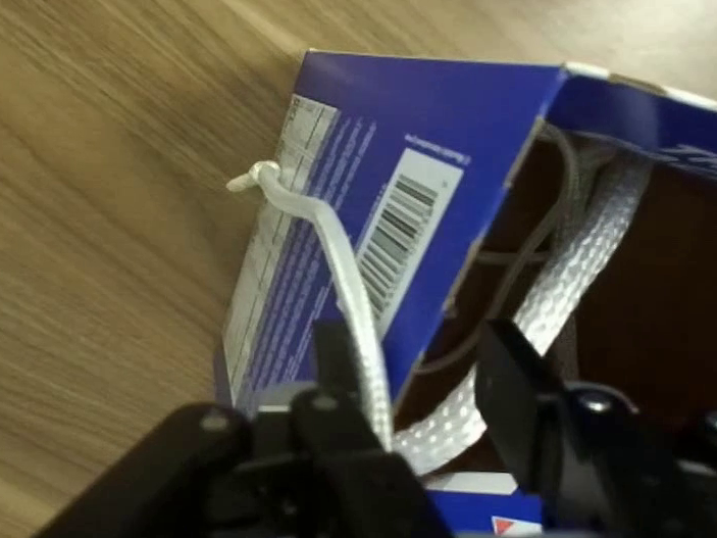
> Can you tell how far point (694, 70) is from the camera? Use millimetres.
403 millimetres
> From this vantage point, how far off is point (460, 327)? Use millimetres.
401 millimetres
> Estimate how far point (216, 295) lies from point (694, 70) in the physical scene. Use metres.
0.270 metres
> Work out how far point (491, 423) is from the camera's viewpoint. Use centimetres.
16.6 centimetres
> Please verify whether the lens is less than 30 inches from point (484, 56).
Yes
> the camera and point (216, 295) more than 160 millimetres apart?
Yes
